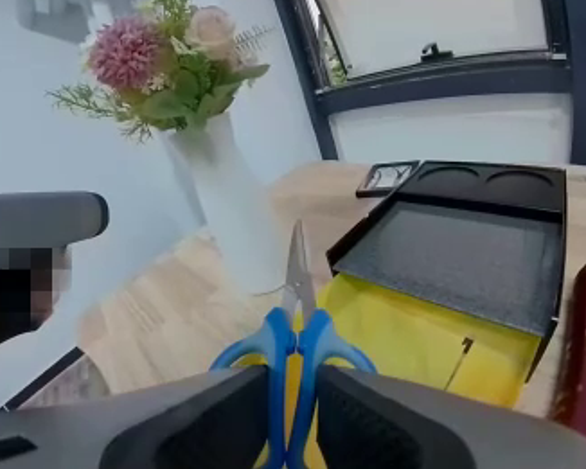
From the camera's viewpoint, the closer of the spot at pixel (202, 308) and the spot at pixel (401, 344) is the spot at pixel (401, 344).
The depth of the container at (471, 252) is 22.7 cm.
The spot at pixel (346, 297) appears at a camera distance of 29.8 cm.
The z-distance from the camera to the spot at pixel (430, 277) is 22.1 cm.
